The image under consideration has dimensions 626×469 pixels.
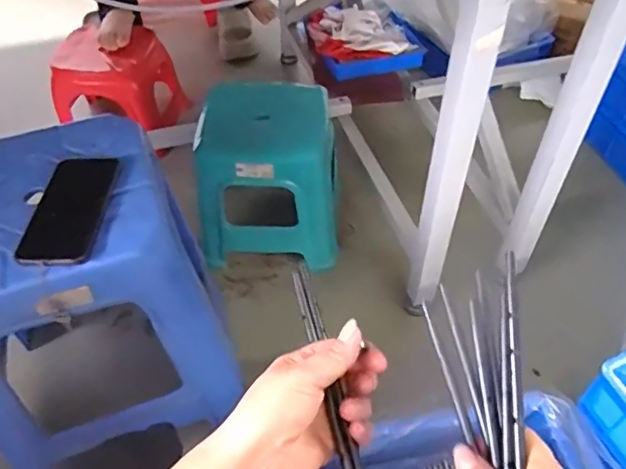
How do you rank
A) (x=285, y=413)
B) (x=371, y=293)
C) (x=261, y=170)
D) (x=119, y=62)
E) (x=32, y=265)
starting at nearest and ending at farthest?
(x=285, y=413) < (x=32, y=265) < (x=261, y=170) < (x=371, y=293) < (x=119, y=62)

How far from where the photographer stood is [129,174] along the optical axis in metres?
0.687

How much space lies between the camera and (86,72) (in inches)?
50.12

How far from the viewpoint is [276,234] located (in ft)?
3.414

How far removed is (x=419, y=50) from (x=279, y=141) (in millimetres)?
568

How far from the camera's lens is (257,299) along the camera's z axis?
1.119 m

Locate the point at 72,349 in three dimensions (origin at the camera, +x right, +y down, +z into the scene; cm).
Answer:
(-45.1, 21.6, 103.5)

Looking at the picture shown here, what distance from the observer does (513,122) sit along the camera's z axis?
1510 millimetres

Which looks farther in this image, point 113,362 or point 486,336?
point 113,362

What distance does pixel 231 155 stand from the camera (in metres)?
0.964

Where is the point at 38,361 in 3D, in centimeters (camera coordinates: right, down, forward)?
(-50.9, 23.6, 102.0)

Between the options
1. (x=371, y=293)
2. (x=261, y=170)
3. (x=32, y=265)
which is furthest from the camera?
(x=371, y=293)

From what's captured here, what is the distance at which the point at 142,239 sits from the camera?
2.009ft

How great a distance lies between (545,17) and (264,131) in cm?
102.9

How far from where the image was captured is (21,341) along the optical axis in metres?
0.995

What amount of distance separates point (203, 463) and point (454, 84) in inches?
21.21

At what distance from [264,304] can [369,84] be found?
610 millimetres

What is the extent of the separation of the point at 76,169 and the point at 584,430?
76.0cm

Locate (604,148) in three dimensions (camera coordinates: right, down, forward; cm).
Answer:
(63.0, -18.7, 116.5)

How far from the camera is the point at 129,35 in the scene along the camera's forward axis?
1290 mm

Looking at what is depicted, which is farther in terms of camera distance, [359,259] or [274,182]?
[359,259]

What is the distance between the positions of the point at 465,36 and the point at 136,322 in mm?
776

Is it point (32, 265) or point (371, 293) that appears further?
point (371, 293)
